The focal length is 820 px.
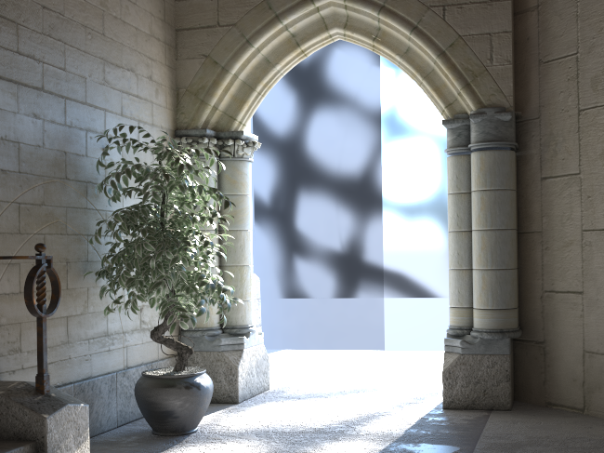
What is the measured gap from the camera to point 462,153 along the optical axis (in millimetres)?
5064

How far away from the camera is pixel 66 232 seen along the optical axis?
417 cm

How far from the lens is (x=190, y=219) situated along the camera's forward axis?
4325mm

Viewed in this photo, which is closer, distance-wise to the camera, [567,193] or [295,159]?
[567,193]

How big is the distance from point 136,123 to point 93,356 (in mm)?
1382

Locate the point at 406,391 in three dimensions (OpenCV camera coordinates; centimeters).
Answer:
(70, 111, 547)

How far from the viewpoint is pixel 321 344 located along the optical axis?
11379mm

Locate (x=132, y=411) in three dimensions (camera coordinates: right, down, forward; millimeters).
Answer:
(-952, 1044, 4687)

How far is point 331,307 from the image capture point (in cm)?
1136

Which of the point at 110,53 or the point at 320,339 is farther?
the point at 320,339

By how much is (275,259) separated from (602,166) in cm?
336

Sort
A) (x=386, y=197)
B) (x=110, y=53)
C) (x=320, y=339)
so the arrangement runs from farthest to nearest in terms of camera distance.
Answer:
(x=320, y=339) → (x=386, y=197) → (x=110, y=53)

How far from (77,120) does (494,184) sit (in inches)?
91.0

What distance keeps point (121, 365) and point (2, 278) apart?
3.65 ft

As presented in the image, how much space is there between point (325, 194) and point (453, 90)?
2.26m

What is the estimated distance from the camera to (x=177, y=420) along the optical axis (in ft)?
13.9

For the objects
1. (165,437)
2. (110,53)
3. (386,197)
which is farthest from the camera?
(386,197)

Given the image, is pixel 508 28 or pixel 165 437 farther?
pixel 508 28

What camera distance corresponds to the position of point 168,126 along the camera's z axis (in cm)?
527

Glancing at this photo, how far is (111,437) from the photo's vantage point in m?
4.27

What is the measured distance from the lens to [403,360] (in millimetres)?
7134

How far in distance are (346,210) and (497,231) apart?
237 centimetres

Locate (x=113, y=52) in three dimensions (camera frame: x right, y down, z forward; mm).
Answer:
(-1029, -953, 4669)
